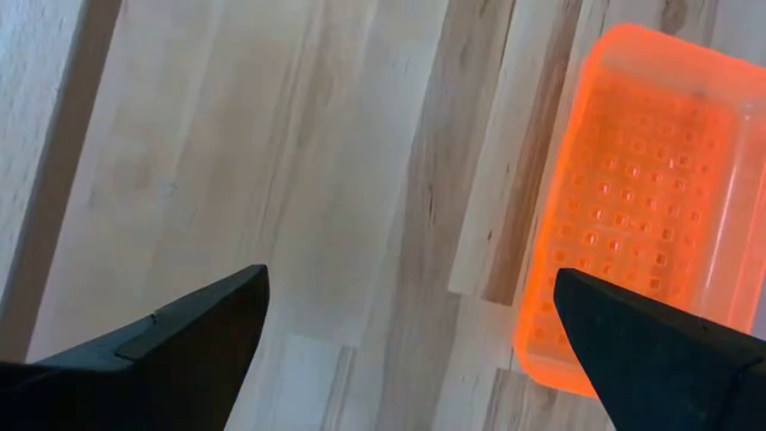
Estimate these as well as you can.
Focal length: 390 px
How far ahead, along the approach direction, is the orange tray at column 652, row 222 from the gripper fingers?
14.3 cm
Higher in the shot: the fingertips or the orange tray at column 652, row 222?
the orange tray at column 652, row 222
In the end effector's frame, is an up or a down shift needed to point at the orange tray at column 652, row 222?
down
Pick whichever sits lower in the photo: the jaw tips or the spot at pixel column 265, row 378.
the spot at pixel column 265, row 378
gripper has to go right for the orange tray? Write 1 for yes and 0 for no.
1
